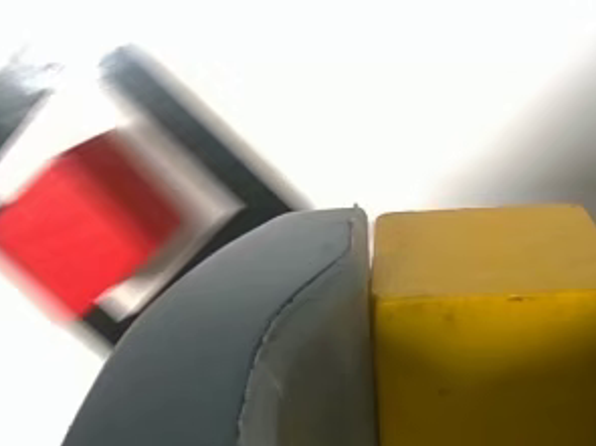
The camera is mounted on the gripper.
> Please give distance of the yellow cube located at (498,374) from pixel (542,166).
16.5 centimeters
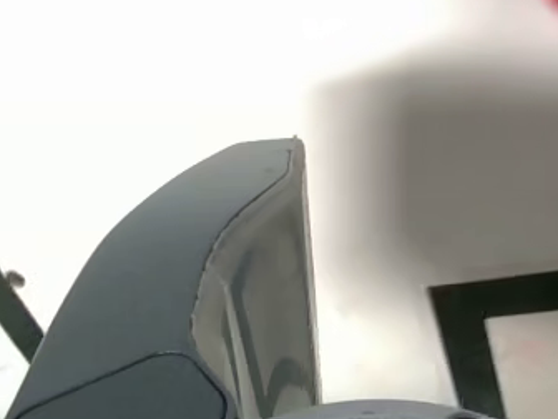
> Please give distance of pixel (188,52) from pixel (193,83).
1.1 centimeters
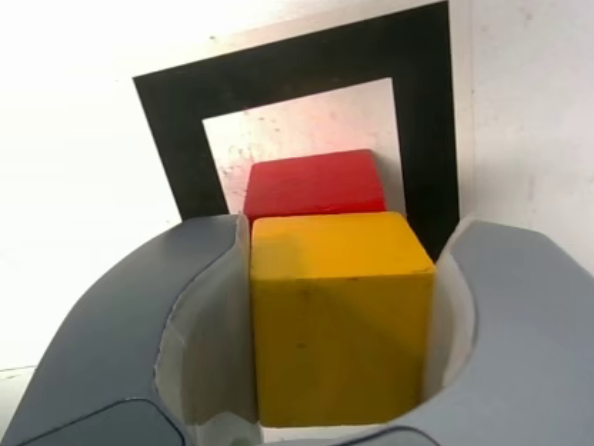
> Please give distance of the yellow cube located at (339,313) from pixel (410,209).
9.9 centimeters
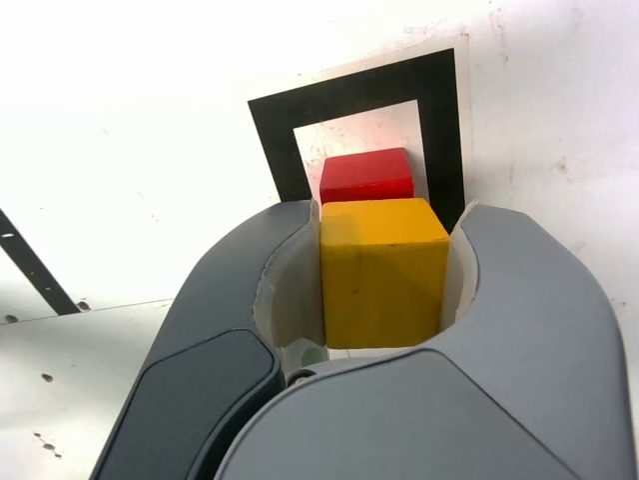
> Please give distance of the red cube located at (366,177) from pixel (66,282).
22.1 centimeters
